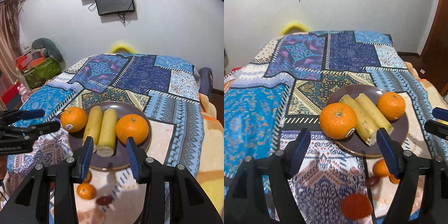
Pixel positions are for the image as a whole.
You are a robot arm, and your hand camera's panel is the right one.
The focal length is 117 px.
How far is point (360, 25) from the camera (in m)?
1.178
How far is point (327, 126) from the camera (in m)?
0.179
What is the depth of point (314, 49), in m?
0.420
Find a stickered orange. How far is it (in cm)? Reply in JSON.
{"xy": [338, 123], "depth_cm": 17.8}
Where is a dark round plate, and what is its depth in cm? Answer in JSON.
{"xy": [355, 93], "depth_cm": 29.9}
